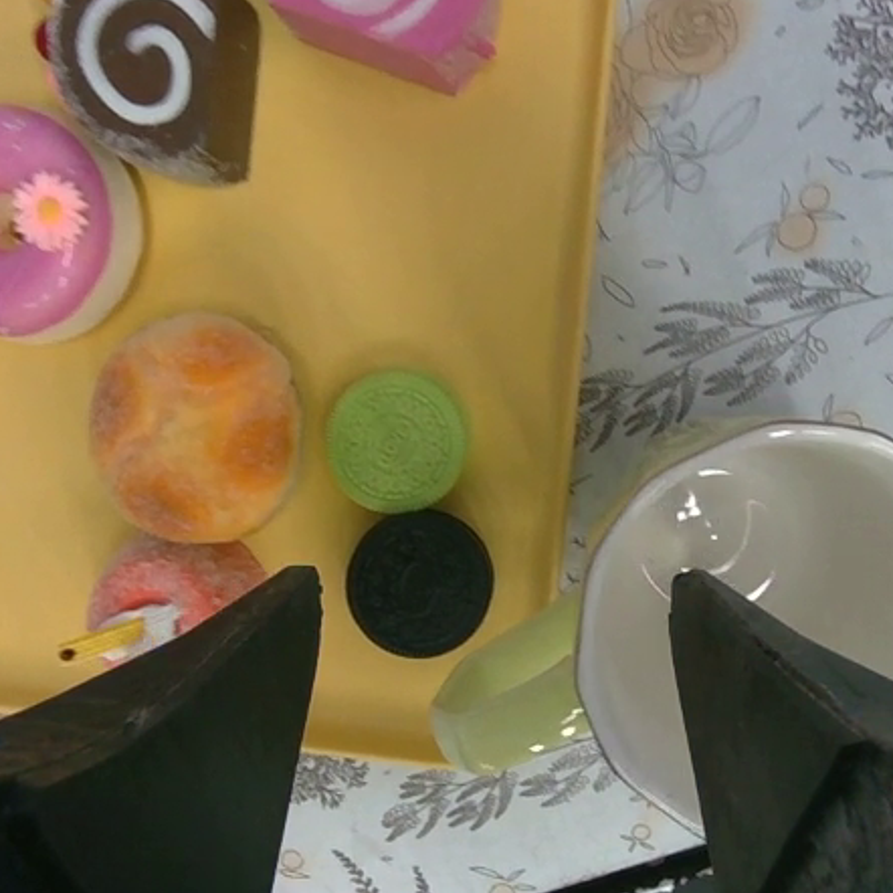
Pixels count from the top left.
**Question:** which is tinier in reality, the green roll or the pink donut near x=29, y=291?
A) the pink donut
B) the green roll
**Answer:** B) the green roll

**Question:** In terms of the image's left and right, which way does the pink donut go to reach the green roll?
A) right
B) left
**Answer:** A) right

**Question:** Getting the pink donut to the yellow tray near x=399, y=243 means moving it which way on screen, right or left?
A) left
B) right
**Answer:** B) right

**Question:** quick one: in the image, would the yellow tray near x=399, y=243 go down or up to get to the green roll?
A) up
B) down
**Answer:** B) down

